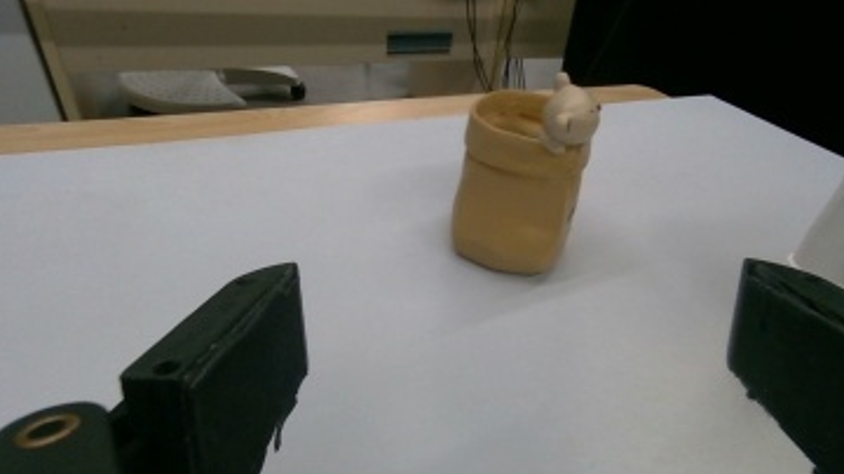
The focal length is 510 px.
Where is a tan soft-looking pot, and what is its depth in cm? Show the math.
Pixel: (519, 186)
Edges: (463, 171), (578, 194)
Size in the image = √((578 − 463)² + (194 − 171)²) = 117 px
True size ≈ 6.1 cm
Distance = focal length × true size / size in the image = 510 × 6.1 / 117 = 26.6 cm
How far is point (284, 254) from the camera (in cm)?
27.2
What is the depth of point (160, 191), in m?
0.304
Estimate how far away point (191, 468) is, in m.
0.062
